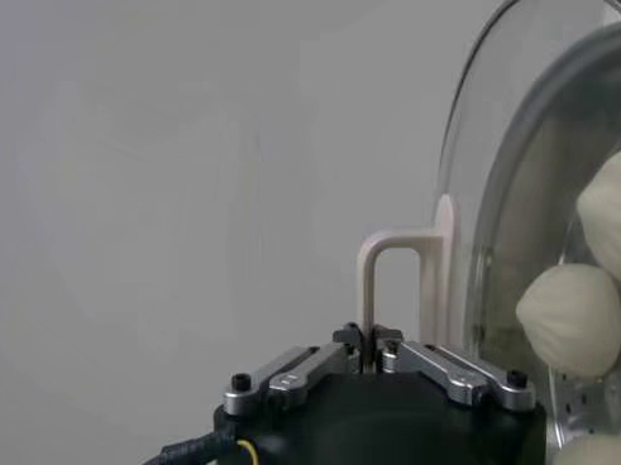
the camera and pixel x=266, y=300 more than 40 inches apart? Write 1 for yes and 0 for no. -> 0
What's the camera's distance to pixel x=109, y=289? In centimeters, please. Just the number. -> 60.1
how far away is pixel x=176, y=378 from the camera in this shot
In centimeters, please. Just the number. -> 59.7
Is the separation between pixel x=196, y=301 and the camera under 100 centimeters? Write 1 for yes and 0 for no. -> 1
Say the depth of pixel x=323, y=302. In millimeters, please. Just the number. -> 559
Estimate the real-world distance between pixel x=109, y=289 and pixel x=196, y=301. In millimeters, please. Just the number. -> 126
